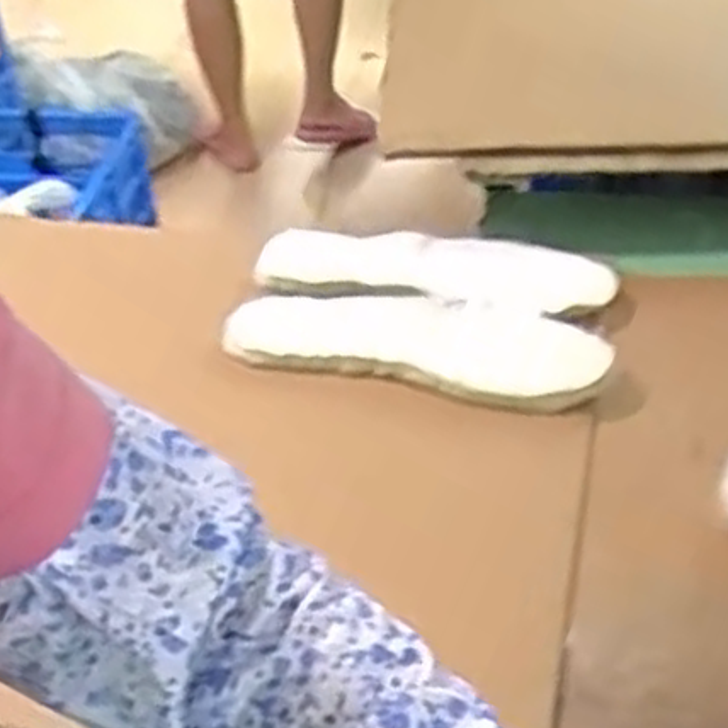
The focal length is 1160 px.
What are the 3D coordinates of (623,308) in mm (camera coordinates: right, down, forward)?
(193, -41, 859)

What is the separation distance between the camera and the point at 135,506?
331 millimetres

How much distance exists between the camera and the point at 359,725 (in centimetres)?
32.1

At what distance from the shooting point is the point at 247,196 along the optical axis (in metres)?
2.52

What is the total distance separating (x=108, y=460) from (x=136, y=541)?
2.4 cm

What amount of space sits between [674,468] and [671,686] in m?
0.17

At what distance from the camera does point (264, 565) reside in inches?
13.87

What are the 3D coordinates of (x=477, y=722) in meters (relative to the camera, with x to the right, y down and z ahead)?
(0.032, 0.102, 0.324)

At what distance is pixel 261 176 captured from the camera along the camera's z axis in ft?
8.18

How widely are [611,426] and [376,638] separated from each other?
0.46 meters

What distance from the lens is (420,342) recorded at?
835mm

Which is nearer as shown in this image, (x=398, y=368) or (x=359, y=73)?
(x=398, y=368)

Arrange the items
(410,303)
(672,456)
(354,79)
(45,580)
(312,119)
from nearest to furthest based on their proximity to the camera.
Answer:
1. (45,580)
2. (672,456)
3. (410,303)
4. (312,119)
5. (354,79)

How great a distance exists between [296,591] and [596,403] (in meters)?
0.47

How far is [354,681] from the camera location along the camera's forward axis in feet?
1.09

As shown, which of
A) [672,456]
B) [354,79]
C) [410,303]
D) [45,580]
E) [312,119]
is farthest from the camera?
[354,79]

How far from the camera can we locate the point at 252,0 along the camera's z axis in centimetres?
261.8

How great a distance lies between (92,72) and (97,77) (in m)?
0.02

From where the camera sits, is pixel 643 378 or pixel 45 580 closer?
pixel 45 580

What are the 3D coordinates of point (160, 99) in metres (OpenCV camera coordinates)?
(-0.424, -0.553, 2.517)

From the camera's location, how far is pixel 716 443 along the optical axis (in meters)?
0.78

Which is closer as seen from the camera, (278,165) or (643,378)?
(643,378)

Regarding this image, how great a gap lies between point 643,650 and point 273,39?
215.1 centimetres
